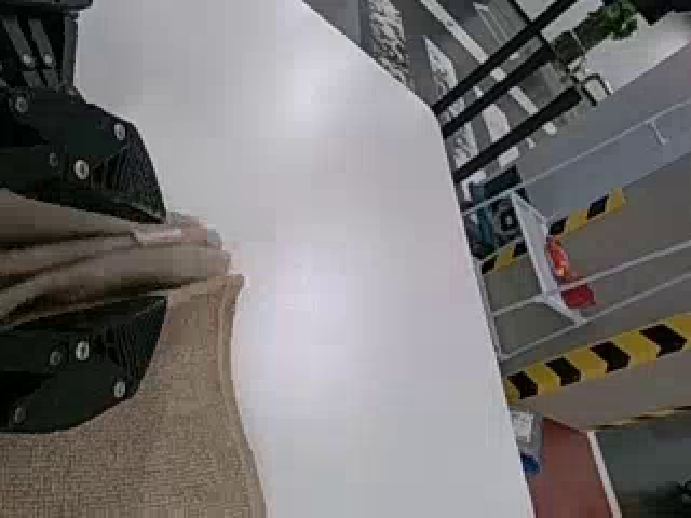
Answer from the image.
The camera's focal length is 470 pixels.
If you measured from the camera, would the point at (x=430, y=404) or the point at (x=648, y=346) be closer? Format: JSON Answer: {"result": "point at (x=430, y=404)"}
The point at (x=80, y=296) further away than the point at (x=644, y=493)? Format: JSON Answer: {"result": false}
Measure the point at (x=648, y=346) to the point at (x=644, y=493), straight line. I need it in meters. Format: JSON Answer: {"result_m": 1.62}
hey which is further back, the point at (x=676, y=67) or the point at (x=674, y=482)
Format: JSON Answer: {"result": "point at (x=674, y=482)"}
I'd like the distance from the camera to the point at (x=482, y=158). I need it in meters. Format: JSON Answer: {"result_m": 2.08}
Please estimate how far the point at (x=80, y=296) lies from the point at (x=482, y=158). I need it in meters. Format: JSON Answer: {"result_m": 2.03}
